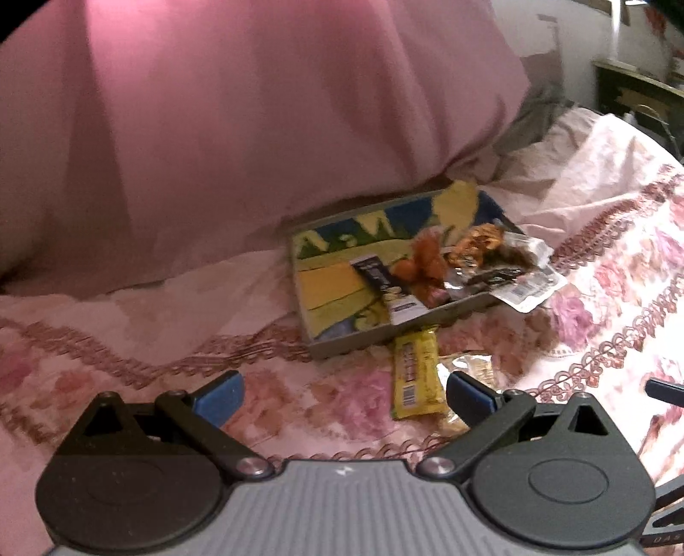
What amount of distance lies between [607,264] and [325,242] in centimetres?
50.2

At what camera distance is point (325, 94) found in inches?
20.52

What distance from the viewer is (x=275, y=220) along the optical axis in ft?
1.982

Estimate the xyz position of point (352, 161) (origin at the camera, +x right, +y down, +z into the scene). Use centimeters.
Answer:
(1.1, -27.2, 59.8)

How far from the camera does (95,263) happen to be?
1.971ft

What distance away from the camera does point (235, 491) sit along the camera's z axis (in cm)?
4.9

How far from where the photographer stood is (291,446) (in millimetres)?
319

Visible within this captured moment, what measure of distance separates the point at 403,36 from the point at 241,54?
0.996 feet

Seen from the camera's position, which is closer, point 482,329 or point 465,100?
point 482,329

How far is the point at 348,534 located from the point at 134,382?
1.557ft

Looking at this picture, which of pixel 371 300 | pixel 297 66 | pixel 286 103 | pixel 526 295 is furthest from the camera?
pixel 286 103

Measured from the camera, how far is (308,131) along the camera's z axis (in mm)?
566

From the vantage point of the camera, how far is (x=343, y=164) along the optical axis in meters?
0.600

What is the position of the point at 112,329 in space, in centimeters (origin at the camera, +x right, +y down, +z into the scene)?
(-38.7, 5.3, 41.7)

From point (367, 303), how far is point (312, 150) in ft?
1.147

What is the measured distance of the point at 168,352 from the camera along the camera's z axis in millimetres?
415

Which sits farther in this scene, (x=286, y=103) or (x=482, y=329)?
(x=286, y=103)

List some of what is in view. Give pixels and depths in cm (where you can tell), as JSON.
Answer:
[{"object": "yellow bar", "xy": [417, 377], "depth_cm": 33.8}, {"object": "cereal bar", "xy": [468, 370]}]
